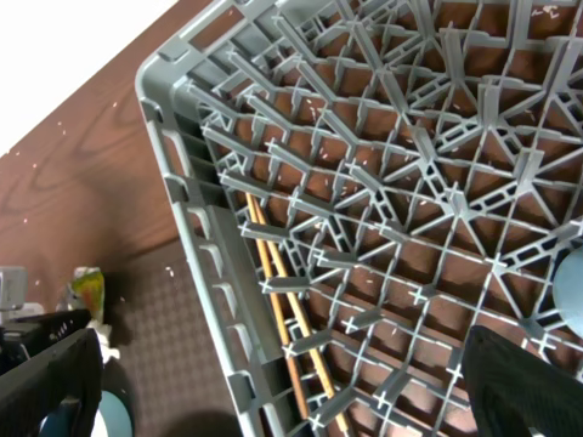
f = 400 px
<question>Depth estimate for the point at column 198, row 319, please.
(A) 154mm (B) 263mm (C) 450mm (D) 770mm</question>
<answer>(C) 450mm</answer>
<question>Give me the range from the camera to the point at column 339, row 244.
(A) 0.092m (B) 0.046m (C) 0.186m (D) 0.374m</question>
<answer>(D) 0.374m</answer>
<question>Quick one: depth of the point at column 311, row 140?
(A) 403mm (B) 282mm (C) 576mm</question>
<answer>(A) 403mm</answer>
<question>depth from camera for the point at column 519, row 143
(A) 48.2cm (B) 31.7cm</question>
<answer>(B) 31.7cm</answer>
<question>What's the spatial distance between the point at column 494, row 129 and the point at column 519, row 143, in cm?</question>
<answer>2.2cm.</answer>
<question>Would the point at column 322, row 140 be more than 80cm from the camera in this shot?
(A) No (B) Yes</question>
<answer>(A) No</answer>
